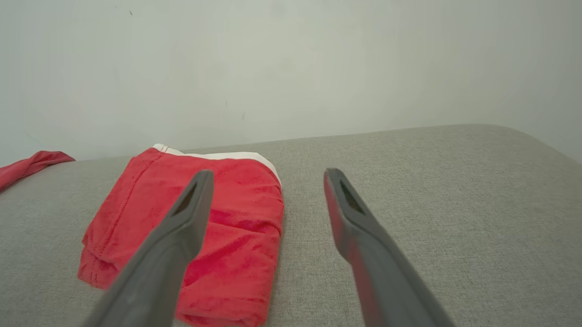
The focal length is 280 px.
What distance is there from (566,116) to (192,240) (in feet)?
2.702

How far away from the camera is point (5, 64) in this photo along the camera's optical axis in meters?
0.606

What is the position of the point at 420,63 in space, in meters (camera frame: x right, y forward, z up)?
(0.261, 0.577, 0.203)

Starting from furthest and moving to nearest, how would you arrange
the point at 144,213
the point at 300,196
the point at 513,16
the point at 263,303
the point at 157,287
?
the point at 513,16
the point at 300,196
the point at 144,213
the point at 263,303
the point at 157,287

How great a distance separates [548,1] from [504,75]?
0.145 metres

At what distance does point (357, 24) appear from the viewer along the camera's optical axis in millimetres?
553

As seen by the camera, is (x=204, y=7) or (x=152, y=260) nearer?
(x=152, y=260)

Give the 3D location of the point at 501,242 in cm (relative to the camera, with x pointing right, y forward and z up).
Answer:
(18.0, 24.0, -6.8)

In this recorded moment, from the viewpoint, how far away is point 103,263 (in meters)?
0.205

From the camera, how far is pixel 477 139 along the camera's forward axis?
1.375 feet

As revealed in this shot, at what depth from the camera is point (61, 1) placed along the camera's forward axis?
55.2 centimetres

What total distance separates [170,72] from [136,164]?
0.397 metres

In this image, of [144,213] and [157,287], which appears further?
[144,213]

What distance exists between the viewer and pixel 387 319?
2.46 inches

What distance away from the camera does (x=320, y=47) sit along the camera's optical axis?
57.2cm

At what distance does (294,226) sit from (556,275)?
0.693ft

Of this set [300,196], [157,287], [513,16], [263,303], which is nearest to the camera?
[157,287]

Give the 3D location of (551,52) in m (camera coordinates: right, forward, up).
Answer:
(0.515, 0.556, 0.219)

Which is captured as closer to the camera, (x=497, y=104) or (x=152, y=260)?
(x=152, y=260)

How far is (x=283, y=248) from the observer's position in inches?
10.03

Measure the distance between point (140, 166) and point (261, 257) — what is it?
0.160m

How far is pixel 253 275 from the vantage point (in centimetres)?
20.2

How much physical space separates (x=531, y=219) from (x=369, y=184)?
0.500 ft
